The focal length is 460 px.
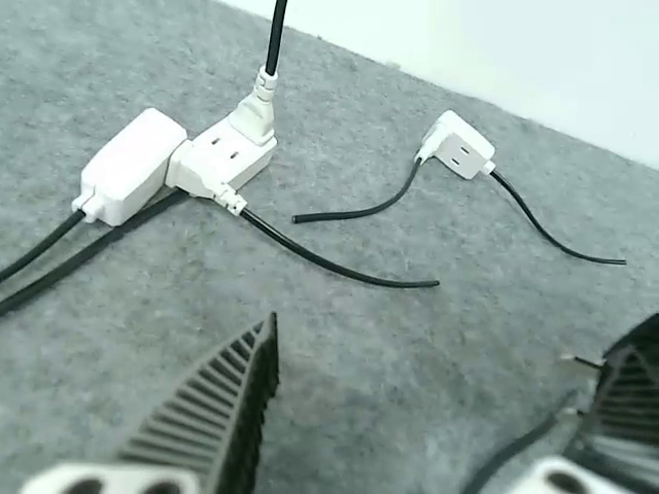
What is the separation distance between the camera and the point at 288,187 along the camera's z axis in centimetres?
27.0

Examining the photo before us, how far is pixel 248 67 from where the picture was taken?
0.331 meters

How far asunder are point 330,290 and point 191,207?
0.266ft

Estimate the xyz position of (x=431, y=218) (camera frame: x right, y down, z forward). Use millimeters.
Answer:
(71, -21, 313)

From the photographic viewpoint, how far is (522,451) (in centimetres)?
22.7

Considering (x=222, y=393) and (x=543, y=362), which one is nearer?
(x=222, y=393)

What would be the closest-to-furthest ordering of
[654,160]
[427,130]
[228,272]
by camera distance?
[228,272]
[427,130]
[654,160]

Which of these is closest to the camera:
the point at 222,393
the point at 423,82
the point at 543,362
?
the point at 222,393

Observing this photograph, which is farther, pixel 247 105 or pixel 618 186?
pixel 618 186

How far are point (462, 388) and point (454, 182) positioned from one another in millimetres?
173

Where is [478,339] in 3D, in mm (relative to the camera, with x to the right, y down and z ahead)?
(85, 50, 261)

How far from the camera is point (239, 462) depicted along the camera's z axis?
0.277 ft

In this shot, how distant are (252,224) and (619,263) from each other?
319mm

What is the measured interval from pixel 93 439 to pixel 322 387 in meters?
0.089

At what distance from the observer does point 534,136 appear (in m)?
0.479

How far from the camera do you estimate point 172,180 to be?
8.52 inches

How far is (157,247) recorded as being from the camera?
0.209 meters

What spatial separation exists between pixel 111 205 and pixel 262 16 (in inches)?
10.39

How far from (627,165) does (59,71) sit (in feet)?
1.900

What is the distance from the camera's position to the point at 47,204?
0.655 feet

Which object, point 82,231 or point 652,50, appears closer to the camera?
point 82,231

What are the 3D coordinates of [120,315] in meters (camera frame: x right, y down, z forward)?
(-0.081, 0.026, 0.183)

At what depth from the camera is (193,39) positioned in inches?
12.68
